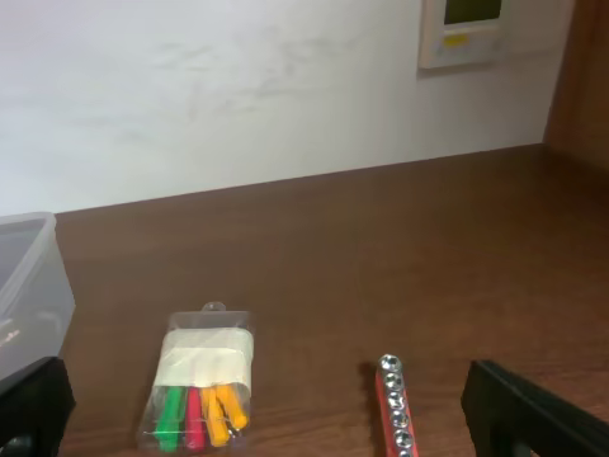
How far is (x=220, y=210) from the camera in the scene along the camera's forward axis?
562mm

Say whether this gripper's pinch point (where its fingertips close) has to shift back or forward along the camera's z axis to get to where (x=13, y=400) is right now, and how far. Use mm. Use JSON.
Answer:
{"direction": "back", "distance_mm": 24}

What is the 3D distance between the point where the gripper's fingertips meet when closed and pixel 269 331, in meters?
0.27

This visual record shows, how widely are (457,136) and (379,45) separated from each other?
202 millimetres

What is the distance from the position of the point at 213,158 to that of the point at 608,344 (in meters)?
0.49

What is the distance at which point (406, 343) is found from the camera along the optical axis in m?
0.34

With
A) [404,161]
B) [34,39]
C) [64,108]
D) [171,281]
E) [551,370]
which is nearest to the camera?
[551,370]

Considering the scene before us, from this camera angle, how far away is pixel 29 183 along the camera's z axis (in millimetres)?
545

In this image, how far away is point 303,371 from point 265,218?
254 millimetres

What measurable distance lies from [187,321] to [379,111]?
44.2cm

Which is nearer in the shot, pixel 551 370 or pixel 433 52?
pixel 551 370

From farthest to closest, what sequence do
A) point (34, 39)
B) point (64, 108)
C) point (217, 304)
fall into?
point (64, 108), point (34, 39), point (217, 304)

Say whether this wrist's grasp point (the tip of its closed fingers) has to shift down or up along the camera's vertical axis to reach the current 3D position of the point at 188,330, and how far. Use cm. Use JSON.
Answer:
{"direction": "down", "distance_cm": 4.4}

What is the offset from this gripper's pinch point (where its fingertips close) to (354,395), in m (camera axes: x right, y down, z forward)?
(0.045, 0.085, 0.205)

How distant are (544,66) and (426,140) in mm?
204

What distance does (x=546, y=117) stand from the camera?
2.309ft

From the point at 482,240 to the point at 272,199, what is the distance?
0.27 meters

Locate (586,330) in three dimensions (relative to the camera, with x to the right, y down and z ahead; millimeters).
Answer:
(224, 82, 351)

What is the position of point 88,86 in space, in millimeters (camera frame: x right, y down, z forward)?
(-282, -185, 508)

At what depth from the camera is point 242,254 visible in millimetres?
464

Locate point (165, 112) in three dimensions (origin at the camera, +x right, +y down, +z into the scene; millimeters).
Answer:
(-191, -160, 548)

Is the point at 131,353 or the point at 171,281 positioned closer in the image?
the point at 131,353

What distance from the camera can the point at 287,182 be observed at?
63.5 centimetres

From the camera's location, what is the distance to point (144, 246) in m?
0.48

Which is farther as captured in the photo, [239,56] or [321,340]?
[239,56]

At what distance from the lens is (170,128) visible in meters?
0.56

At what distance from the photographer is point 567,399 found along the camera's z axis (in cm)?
29.6
